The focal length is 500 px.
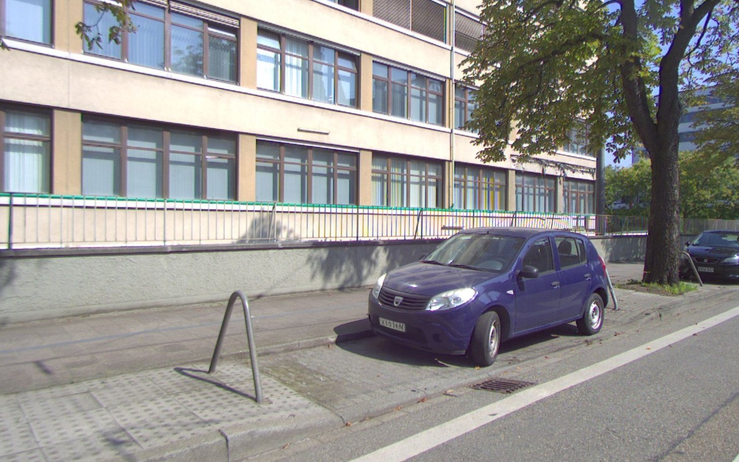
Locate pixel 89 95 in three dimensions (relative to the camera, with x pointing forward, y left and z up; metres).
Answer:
(15.25, 8.48, 3.97)

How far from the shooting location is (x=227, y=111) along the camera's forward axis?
59.5ft

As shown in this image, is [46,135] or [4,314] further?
[46,135]

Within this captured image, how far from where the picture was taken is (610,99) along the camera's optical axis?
15486 millimetres

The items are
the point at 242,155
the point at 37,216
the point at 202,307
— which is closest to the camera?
the point at 202,307

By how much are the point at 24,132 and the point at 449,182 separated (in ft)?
60.5

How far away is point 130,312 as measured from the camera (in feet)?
24.7

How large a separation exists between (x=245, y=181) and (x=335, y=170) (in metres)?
4.36

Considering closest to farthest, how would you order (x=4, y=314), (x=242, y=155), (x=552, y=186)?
(x=4, y=314)
(x=242, y=155)
(x=552, y=186)

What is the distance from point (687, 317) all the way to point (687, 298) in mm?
1253

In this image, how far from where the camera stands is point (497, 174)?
102ft

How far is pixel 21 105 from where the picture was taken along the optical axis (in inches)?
563

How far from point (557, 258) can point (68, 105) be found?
14.4 metres

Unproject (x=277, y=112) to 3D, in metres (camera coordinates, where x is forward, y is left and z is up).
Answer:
(19.48, 3.57, 4.42)

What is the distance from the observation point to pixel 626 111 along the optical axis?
1336 centimetres

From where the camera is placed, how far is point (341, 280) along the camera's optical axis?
10316mm

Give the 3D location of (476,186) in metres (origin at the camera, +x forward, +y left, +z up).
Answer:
(28.49, -6.08, 2.44)

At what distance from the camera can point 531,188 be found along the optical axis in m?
32.6

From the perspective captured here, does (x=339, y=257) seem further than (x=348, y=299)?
Yes

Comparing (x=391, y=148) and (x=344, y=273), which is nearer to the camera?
(x=344, y=273)

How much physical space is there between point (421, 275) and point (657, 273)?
7.79 meters

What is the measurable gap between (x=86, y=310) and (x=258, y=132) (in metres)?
12.6

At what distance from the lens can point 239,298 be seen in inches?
348
